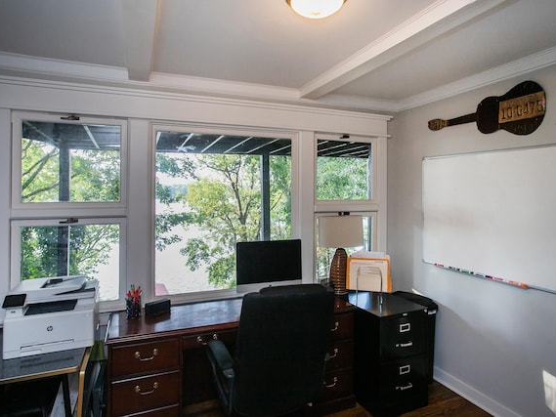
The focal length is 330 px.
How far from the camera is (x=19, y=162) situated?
2.15 m

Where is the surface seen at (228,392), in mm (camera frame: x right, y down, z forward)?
(-252, 932, 1660)

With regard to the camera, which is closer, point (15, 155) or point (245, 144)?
point (15, 155)

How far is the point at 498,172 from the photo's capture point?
222cm

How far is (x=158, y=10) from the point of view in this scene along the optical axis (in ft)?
4.85

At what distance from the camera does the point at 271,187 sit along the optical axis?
9.29 feet

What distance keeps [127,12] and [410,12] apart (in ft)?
4.14

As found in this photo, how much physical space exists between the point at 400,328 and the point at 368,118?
1.86 metres

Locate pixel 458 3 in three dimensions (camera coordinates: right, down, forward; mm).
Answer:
(759, -862, 1347)

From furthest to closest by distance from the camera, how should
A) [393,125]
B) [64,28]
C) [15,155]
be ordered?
[393,125] → [15,155] → [64,28]

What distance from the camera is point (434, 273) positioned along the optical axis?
273 centimetres

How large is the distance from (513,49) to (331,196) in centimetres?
165

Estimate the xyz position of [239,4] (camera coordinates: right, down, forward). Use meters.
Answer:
(-0.17, -0.91, 1.46)

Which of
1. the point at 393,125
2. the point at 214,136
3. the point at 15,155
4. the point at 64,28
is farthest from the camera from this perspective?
the point at 393,125

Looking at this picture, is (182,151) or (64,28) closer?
(64,28)

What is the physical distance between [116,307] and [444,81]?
2.95 meters

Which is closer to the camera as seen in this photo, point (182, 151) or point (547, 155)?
point (547, 155)

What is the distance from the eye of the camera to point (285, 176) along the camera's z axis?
2880 millimetres

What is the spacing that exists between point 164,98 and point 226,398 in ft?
6.58

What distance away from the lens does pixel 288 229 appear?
2.87m

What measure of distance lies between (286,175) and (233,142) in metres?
0.54

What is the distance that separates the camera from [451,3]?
138cm

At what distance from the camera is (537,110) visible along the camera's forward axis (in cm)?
199
